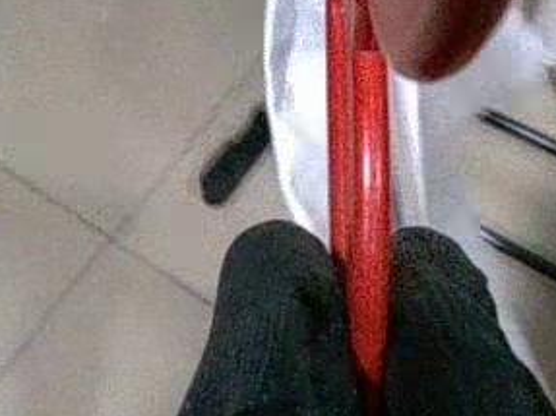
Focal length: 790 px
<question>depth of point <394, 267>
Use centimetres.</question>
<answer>around 8 cm</answer>
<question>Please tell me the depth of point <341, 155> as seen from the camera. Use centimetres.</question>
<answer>around 10 cm</answer>
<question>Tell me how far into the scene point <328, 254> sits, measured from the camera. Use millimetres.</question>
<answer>around 87 mm</answer>
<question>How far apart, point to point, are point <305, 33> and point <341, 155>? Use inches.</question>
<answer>around 2 in</answer>
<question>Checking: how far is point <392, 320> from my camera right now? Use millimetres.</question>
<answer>around 77 mm</answer>
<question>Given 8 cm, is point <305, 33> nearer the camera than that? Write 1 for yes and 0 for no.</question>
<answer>0</answer>
